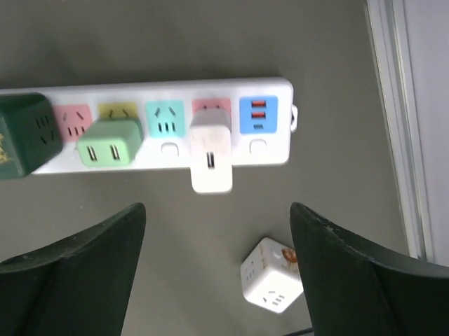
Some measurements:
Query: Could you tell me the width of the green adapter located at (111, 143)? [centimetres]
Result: 5.0 cm, roughly.
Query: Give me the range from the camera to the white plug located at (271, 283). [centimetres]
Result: 30.4 cm from the camera.
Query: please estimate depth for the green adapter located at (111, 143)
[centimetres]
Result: Around 21.0 cm.
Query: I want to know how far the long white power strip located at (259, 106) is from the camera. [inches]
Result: 9.8 in.
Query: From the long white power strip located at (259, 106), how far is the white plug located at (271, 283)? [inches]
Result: My estimate is 7.6 in.
